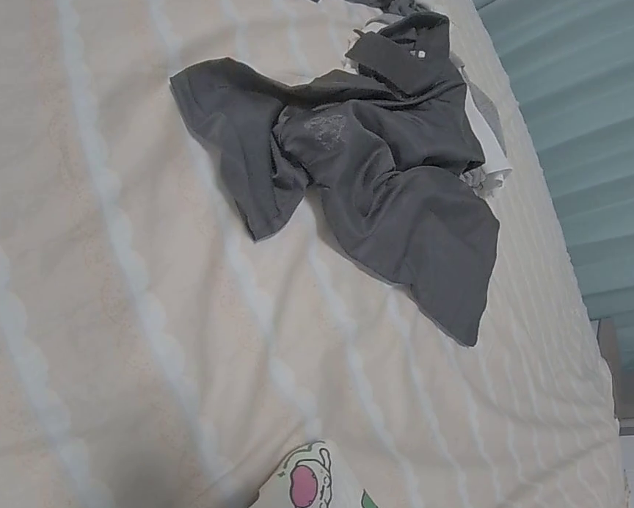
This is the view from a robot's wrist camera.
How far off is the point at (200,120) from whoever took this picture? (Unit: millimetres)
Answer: 291 mm
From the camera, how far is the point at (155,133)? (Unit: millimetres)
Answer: 272 mm
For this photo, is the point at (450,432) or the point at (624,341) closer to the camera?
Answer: the point at (450,432)
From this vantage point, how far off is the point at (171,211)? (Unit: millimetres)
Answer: 263 mm
